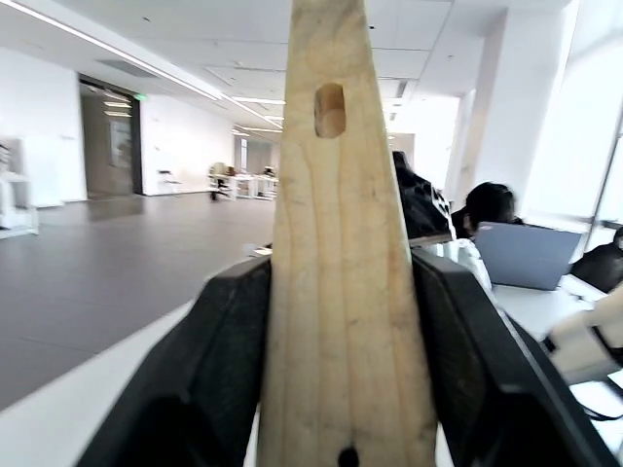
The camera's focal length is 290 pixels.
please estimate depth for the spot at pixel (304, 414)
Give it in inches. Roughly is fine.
The spot at pixel (304, 414) sits about 3 in away.
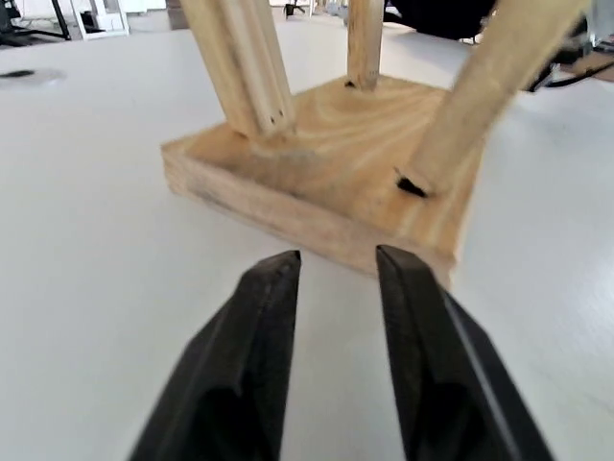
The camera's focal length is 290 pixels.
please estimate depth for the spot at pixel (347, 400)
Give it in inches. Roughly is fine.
The spot at pixel (347, 400) sits about 4 in away.
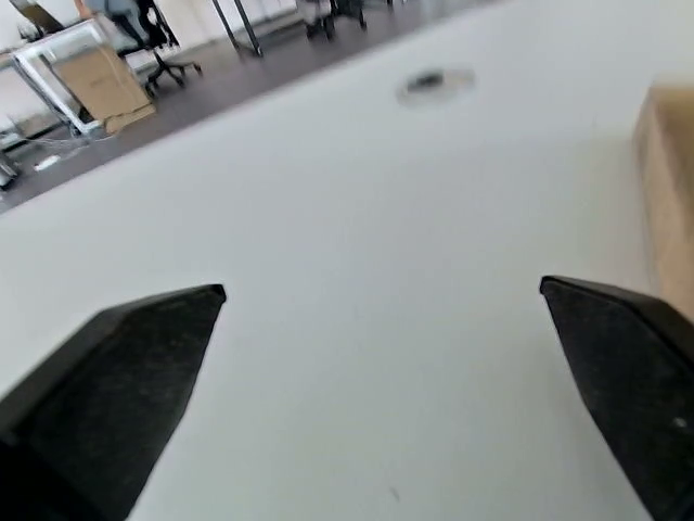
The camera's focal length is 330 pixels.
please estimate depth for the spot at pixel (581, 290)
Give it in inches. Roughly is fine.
The spot at pixel (581, 290) sits about 3 in away.
